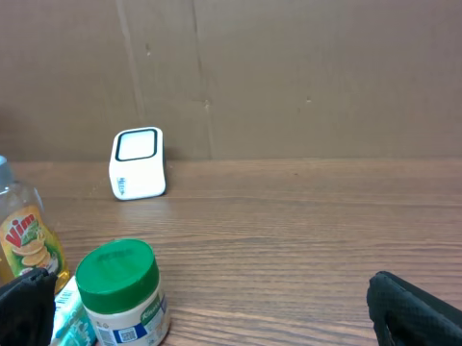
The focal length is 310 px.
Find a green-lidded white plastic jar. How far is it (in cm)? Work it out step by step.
Position in the image: (118, 275)
Endpoints: (85, 306), (160, 286)
Apparent span = sqrt((160 - 85)^2 + (306 - 286)^2) = 78 px
True span ≈ 6.0 cm
Distance from the camera = focal length * true span / apparent span = 310 * 6.0 / 78 = 23.8 cm
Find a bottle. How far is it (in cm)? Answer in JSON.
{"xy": [20, 241], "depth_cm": 30.8}
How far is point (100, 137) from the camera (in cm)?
69.6
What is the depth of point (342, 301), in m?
0.305
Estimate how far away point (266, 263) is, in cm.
36.2
